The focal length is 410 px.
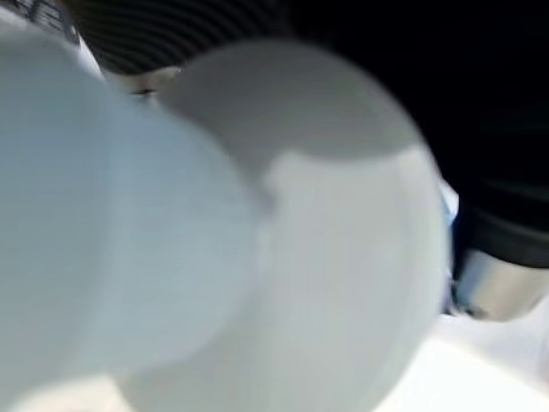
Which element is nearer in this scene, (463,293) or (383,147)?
(383,147)

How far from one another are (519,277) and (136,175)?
0.233ft

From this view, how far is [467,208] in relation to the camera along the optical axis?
0.073 m

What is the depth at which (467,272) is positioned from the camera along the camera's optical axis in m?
0.081

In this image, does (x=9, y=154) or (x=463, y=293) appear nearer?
(x=9, y=154)

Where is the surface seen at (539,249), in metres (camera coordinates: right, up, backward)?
(0.044, -0.007, -0.066)

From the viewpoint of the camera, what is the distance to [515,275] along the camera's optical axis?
7.5 centimetres

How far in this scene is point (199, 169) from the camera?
4.5 centimetres

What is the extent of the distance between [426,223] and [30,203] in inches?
2.14

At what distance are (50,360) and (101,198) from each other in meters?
0.030

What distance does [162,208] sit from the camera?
0.210 ft

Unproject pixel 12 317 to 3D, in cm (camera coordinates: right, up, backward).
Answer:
(-2.4, -1.0, -3.6)

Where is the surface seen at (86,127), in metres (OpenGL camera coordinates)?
(-0.028, 0.012, -0.062)

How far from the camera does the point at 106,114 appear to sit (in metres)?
0.066

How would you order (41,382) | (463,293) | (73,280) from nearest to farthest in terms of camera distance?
(41,382) < (73,280) < (463,293)

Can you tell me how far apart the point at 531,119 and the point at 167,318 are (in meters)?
0.049

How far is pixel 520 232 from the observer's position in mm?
64

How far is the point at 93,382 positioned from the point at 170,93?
0.160 meters

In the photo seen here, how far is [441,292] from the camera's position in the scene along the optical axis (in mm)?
53

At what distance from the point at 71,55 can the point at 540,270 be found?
90mm

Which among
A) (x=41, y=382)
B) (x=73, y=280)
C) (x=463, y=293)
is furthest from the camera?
(x=463, y=293)

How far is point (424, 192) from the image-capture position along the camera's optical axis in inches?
2.32

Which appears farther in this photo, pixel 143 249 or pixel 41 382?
pixel 143 249
